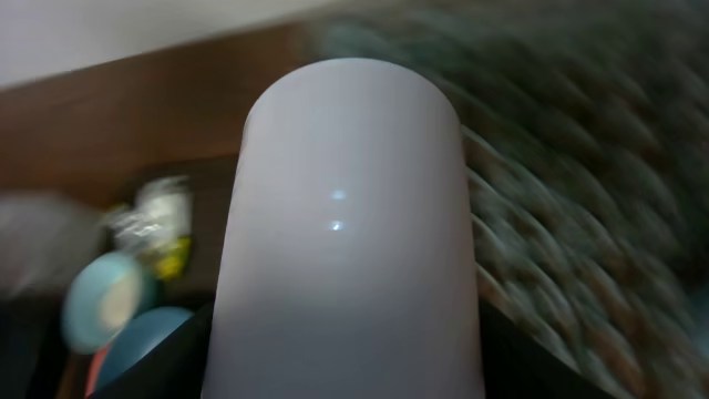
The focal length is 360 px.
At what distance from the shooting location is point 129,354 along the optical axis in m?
0.463

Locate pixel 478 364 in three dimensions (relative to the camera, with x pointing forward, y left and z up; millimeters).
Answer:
(81, -29, -38)

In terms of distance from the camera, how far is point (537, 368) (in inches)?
2.77

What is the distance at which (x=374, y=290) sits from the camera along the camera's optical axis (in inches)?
2.77

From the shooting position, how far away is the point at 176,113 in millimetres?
619

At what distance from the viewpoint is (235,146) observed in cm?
55.7

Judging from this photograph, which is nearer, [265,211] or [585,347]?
[265,211]

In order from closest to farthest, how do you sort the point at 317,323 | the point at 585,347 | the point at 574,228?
the point at 317,323
the point at 585,347
the point at 574,228

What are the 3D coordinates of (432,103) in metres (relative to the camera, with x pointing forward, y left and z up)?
(0.096, -0.022, 0.025)

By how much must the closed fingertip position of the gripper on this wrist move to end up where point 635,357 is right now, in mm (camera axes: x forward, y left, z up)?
(229, -259, -111)

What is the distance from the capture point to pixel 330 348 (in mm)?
66

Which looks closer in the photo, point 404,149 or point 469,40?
point 404,149

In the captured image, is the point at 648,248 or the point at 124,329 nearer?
the point at 648,248

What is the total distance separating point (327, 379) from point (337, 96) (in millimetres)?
62

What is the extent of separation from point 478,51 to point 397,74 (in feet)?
1.367

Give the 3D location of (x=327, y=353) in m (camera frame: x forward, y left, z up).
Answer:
(0.066, 0.004, -0.029)

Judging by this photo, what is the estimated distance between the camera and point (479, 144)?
0.430 m

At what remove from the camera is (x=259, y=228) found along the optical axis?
0.080m

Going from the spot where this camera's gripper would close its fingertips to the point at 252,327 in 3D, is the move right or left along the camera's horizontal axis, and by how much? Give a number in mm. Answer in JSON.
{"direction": "left", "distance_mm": 20}

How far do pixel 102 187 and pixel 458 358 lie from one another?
71.2 centimetres

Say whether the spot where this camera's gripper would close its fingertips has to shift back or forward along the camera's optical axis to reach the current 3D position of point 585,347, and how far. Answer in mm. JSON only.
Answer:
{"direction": "forward", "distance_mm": 244}

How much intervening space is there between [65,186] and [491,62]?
0.740m

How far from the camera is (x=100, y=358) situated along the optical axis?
49.7 cm

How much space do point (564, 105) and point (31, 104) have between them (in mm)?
998

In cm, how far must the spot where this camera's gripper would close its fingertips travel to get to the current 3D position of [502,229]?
33.8

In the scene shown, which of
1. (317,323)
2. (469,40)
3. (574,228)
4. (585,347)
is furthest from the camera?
(469,40)

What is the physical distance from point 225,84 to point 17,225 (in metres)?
0.455
